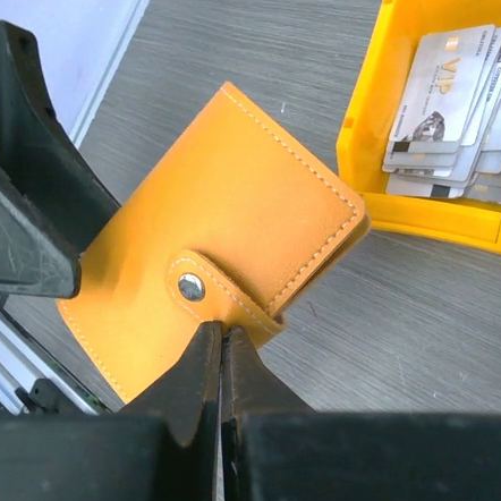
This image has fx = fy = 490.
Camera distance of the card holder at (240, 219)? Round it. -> Estimated at 15 cm.
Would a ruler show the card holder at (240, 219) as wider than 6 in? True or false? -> false
